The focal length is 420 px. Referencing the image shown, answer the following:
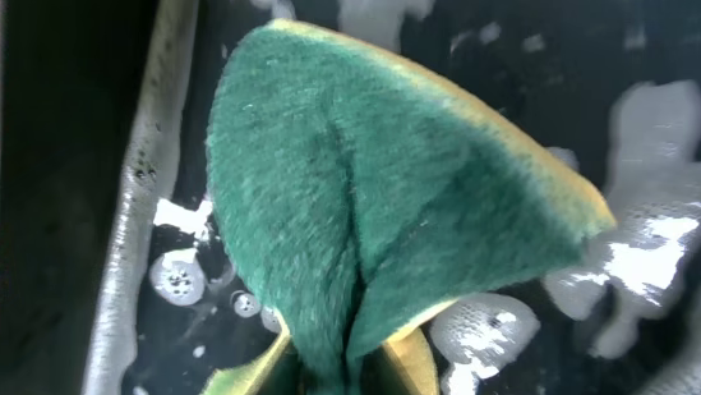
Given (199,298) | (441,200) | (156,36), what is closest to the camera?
(441,200)

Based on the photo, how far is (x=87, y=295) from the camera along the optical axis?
0.122 metres

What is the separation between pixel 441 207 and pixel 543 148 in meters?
0.037

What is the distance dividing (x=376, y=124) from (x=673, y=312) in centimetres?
9.9

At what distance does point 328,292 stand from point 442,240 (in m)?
0.023

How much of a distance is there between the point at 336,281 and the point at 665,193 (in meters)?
0.084

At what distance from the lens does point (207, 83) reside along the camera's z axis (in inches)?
4.07

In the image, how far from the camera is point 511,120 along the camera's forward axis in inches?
3.69

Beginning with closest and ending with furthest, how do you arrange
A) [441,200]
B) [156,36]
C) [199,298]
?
[441,200] < [156,36] < [199,298]

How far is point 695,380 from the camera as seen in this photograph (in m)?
0.115

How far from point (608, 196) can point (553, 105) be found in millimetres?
28

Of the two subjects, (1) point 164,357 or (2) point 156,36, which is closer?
(2) point 156,36

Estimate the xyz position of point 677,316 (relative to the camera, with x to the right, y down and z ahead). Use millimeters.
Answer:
(87, 32, 111)

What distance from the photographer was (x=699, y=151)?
97 mm

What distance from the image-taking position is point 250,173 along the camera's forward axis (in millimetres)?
76

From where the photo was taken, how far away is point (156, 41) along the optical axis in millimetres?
100

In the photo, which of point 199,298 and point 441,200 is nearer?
point 441,200

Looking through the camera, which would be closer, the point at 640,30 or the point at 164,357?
the point at 640,30

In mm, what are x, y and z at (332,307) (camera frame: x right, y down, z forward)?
(-3, 20, 76)

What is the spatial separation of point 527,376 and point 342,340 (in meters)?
0.072

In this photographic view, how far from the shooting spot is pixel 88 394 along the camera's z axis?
141 mm

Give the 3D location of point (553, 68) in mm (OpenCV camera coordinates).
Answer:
(43, -27, 90)

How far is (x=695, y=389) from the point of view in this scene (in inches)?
4.56
